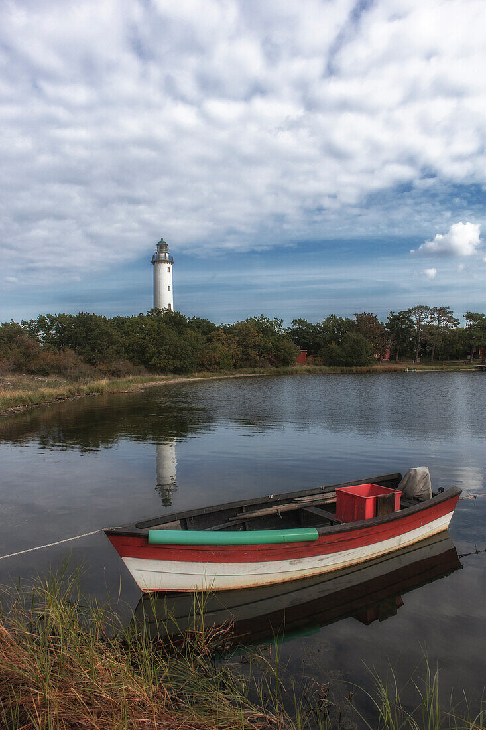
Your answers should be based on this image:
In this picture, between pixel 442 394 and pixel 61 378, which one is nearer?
pixel 442 394

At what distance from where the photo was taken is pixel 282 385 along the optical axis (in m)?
45.6

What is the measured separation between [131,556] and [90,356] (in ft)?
157

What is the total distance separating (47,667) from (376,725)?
3.13m

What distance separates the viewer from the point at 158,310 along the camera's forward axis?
234 ft

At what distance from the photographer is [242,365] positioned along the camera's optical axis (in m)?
73.0

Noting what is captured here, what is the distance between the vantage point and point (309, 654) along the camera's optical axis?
17.3 ft

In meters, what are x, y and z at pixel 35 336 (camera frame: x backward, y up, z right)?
(-52.75, 3.45, -24.86)

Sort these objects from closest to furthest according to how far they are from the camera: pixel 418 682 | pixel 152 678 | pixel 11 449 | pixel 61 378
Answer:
pixel 152 678, pixel 418 682, pixel 11 449, pixel 61 378

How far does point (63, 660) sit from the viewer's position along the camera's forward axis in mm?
3947

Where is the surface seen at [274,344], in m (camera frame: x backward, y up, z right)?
(-74.75, 3.54, 5.40)

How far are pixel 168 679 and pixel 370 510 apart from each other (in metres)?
4.62

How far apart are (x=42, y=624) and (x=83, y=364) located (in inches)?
1756

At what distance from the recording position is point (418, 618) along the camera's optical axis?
6062 mm

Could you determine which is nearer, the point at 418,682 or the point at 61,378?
the point at 418,682

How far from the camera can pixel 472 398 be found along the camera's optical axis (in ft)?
105

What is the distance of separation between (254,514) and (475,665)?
3.60 m

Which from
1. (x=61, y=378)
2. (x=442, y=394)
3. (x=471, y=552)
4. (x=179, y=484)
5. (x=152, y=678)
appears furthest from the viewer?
(x=61, y=378)

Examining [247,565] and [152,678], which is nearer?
[152,678]

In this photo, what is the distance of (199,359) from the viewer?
6525 cm

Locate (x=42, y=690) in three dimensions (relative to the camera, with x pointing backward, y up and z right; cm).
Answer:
(-350, -258, -160)

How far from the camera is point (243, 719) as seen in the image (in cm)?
335

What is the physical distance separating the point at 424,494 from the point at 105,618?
606 centimetres
